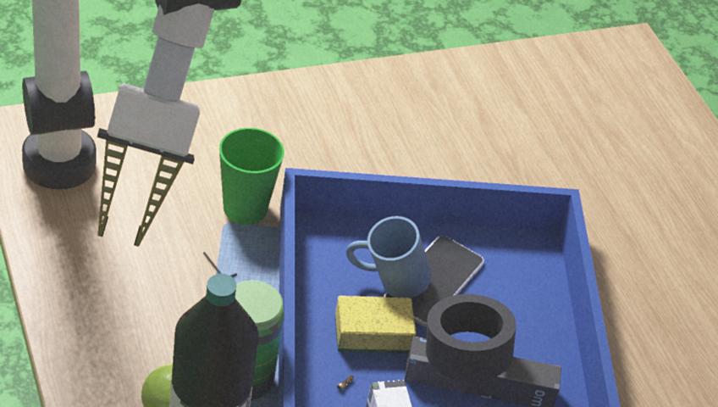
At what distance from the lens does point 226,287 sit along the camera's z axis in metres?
1.50

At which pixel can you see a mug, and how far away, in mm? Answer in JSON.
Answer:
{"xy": [395, 243], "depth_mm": 1919}

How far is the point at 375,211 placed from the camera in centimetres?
201.6

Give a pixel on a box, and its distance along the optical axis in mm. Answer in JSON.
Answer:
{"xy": [505, 387], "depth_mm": 1814}

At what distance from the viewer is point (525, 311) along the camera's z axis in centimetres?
194.3

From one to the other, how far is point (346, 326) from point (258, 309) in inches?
6.73

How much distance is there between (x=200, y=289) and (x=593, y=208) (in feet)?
1.91

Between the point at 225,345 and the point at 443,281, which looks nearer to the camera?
the point at 225,345

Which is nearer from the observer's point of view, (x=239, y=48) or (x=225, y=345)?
(x=225, y=345)

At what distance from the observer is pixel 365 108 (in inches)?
86.04

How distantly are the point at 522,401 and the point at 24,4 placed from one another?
1899 mm

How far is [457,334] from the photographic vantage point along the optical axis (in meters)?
1.90

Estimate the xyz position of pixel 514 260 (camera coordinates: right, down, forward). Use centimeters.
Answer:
(21.0, 7.7, 200.5)

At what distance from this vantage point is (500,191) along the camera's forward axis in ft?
6.55

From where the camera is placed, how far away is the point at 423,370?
181.7cm

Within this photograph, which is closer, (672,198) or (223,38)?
(672,198)

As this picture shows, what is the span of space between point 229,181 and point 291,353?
0.942ft

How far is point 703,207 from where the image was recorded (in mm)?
2133

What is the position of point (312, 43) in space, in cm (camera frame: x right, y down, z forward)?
(-10.6, -36.1, 336.0)
